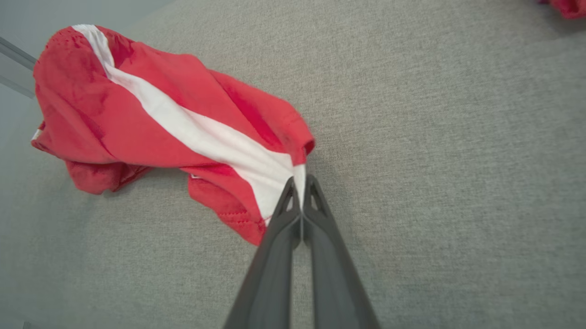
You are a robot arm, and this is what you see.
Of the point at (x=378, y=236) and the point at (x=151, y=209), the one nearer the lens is the point at (x=378, y=236).
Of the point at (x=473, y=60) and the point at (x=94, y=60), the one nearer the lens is the point at (x=473, y=60).
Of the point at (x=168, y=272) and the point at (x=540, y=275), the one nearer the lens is the point at (x=540, y=275).
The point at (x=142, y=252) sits 173 mm from the camera.
